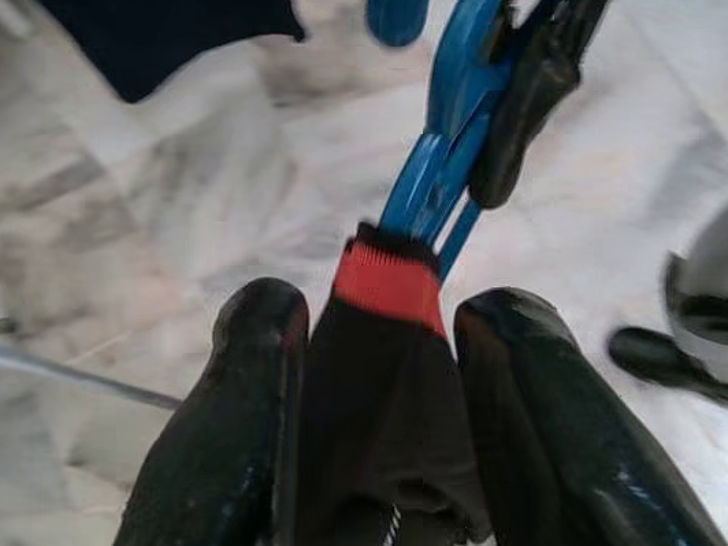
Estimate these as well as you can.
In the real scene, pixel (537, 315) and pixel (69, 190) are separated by forty-seven inches, point to point.
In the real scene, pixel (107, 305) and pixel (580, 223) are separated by thirty-three inches, point to point.
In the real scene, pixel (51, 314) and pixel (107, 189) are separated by ten inches, point to point.
